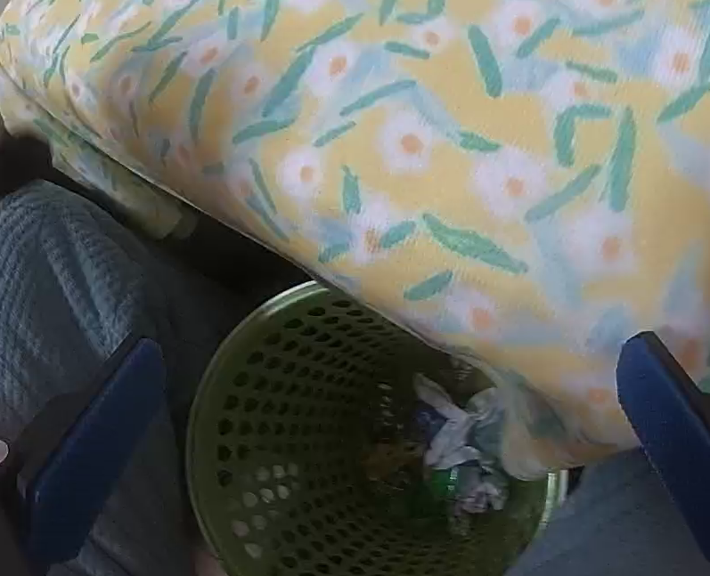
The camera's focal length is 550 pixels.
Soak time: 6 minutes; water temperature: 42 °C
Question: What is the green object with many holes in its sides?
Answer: A plastic basket or bin

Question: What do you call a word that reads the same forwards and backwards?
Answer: A palindrome

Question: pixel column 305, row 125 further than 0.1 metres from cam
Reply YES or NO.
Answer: YES.

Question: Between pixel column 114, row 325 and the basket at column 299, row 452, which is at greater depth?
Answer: basket at column 299, row 452

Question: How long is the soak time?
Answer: 6 minutes

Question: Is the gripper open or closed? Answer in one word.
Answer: Open

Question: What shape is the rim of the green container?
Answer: The rim of the green container is round.

